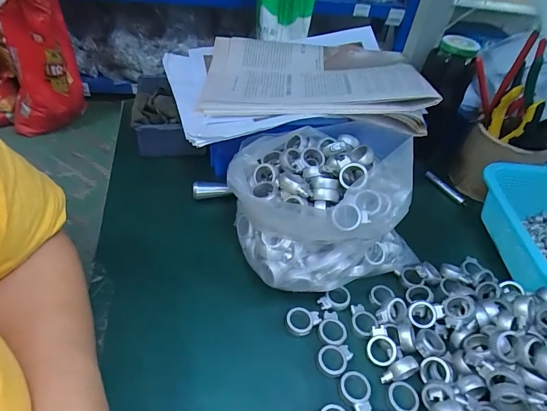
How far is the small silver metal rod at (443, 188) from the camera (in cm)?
50.4
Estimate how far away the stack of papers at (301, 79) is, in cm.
47.2
